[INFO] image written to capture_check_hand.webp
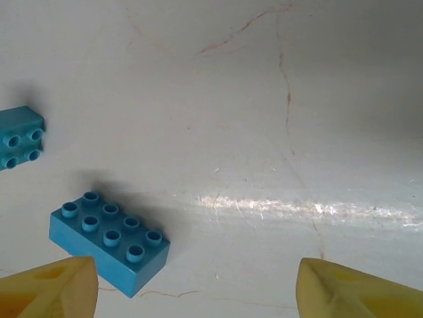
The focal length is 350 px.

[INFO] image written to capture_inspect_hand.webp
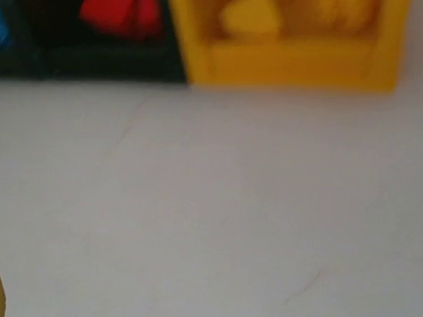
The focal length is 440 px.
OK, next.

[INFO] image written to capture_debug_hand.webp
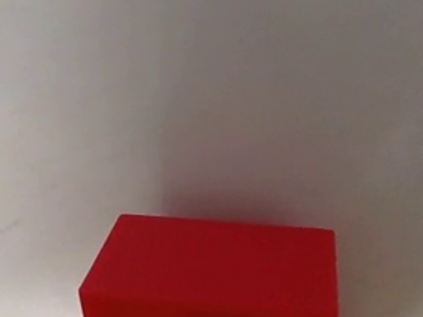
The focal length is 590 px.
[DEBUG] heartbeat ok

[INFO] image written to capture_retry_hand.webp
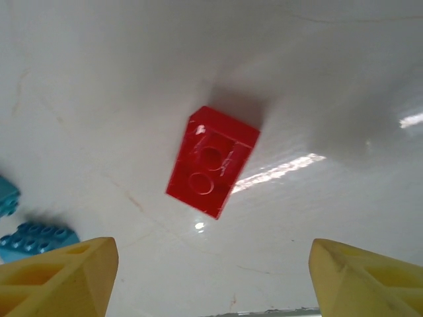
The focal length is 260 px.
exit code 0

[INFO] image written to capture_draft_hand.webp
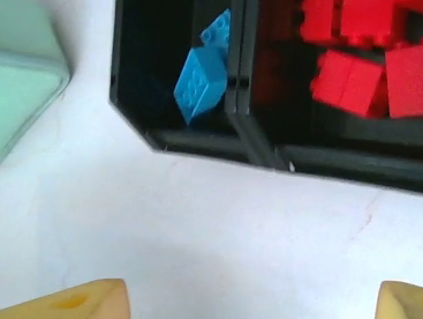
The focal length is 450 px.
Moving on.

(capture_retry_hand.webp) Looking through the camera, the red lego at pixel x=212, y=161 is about 0.121 m away.
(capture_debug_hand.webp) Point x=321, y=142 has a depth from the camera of 0.087 m.
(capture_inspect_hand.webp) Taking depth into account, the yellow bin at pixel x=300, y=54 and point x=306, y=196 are 0.085 m apart.
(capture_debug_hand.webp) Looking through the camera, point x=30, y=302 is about 0.111 m away.
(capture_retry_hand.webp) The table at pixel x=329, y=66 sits 0.107 m from the camera.
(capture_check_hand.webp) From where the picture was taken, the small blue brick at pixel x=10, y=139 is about 0.204 m away.
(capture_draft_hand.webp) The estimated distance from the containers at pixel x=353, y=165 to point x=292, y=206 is 0.085 m.
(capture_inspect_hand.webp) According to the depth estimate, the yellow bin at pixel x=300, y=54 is 0.239 m from the camera.
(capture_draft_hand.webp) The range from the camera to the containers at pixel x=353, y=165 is 0.261 m.
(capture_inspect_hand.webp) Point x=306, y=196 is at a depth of 0.267 m.
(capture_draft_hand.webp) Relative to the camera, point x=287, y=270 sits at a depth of 0.343 m.
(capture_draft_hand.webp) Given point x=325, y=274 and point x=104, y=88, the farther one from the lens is point x=104, y=88.
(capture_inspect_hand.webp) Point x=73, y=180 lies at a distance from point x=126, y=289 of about 0.089 m.
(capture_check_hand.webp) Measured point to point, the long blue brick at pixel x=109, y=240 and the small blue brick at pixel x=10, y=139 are 0.090 m apart.
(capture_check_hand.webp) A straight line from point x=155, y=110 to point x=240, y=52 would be 0.054 m long.
